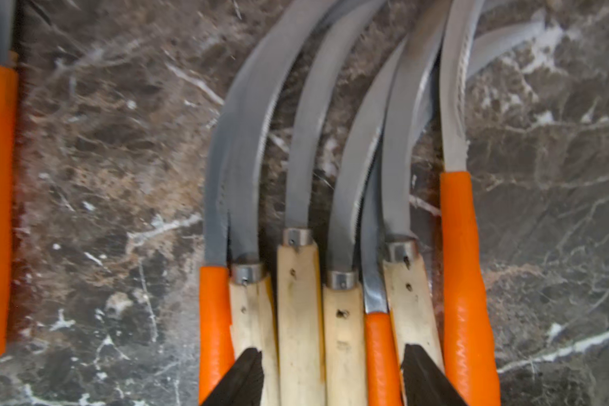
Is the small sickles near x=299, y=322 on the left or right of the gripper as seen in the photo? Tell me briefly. My answer: left.
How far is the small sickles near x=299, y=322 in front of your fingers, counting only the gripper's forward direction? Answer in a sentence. I'd say 2.8 centimeters.
